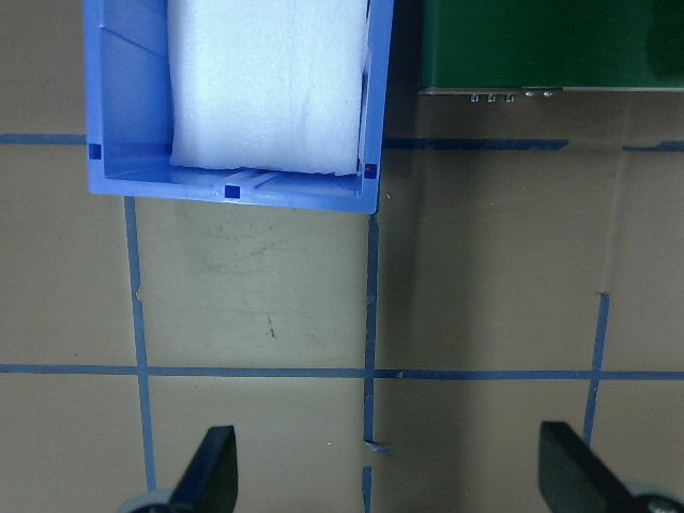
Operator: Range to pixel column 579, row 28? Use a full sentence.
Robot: The camera sees pixel column 579, row 28 at a depth of 383 millimeters.
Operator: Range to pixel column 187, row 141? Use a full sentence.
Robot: The camera sees pixel column 187, row 141 at a depth of 441 millimeters.
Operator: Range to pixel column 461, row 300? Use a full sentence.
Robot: The camera sees pixel column 461, row 300 at a depth of 509 millimeters.
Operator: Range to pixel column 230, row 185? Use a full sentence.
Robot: The camera sees pixel column 230, row 185 at a depth of 342 millimeters.
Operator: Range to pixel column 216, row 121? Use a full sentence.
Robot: The camera sees pixel column 216, row 121 at a depth of 437 millimeters.
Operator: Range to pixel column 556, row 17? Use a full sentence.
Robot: The camera sees pixel column 556, row 17 at a depth of 382 millimeters.
